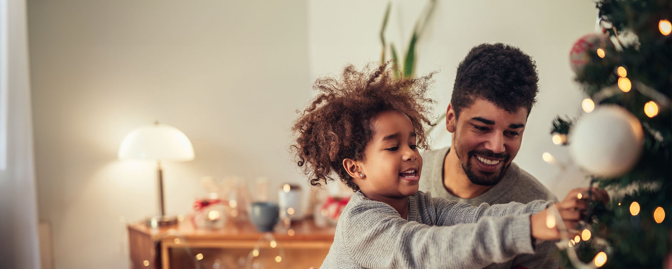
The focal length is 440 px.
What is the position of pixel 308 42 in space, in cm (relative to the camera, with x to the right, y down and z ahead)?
(-18, -61, 293)

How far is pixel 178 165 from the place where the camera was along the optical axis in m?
2.85

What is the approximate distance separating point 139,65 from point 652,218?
286 centimetres

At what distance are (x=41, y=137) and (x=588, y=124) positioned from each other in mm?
3033

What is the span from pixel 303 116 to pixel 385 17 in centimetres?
162

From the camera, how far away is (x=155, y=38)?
2.80 meters

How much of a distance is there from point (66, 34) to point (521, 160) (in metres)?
2.69

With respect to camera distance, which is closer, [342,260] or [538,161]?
[342,260]

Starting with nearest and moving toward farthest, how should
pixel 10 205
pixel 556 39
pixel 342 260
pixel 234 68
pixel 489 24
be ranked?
pixel 342 260 → pixel 556 39 → pixel 489 24 → pixel 10 205 → pixel 234 68

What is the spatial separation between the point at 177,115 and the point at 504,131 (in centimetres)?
232

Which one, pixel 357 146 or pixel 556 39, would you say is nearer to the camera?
pixel 357 146

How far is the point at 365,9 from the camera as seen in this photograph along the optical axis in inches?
107

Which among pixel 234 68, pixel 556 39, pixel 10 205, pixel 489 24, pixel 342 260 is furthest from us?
pixel 234 68

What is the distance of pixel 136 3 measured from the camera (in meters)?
2.79

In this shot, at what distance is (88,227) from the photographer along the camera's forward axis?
9.12ft

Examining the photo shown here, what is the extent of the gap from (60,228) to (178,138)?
0.99 meters

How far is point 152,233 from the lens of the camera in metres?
2.25

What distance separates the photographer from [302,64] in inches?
115

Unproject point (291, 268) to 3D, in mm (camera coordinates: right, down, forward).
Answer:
(-220, 662, 2186)

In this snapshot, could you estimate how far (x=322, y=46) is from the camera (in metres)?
2.88

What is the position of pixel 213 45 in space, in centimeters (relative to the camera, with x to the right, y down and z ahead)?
(-79, -58, 286)

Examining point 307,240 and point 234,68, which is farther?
point 234,68

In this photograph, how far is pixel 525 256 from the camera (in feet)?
3.12
